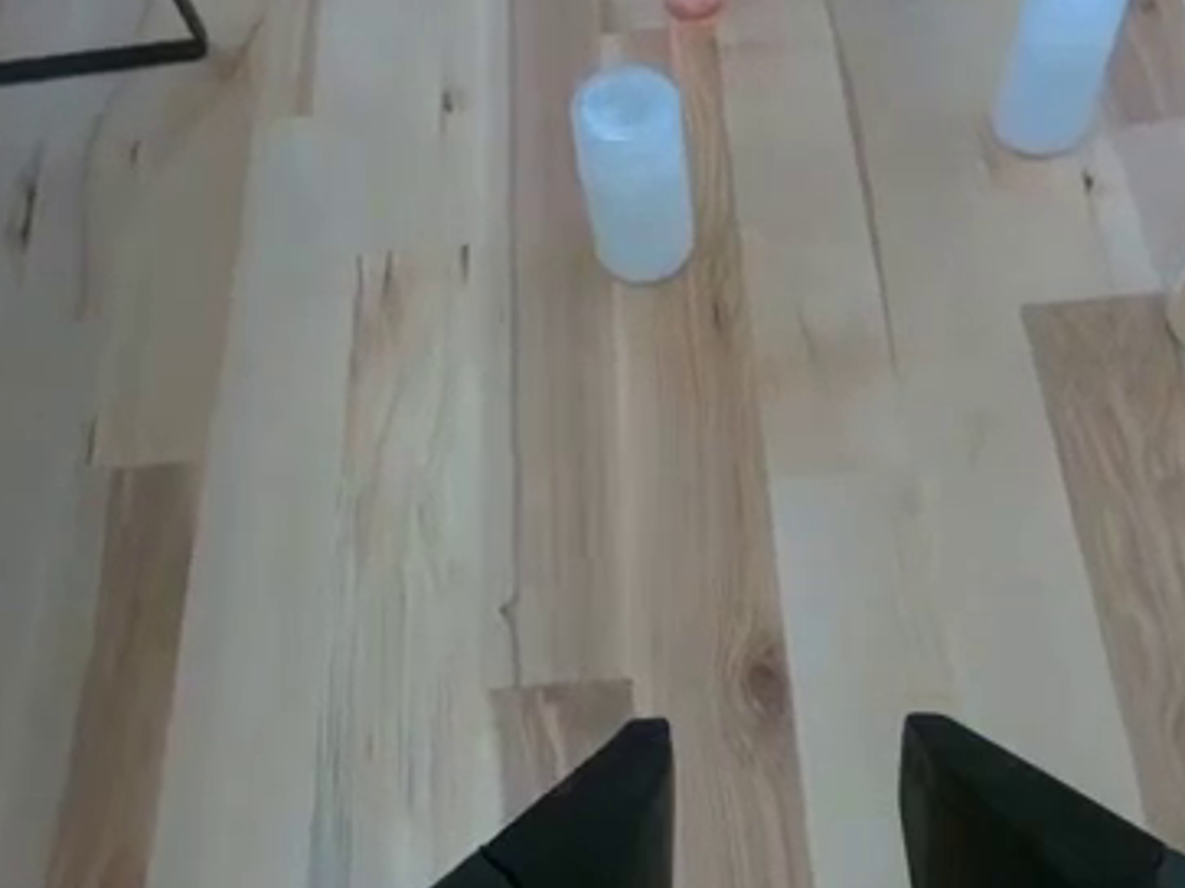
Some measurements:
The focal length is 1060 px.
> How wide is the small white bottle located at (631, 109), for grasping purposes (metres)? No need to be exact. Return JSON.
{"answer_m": 0.03}
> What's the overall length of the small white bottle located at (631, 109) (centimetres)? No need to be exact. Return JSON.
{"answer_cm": 7}
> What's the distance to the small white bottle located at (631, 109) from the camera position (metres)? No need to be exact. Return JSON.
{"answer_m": 0.30}
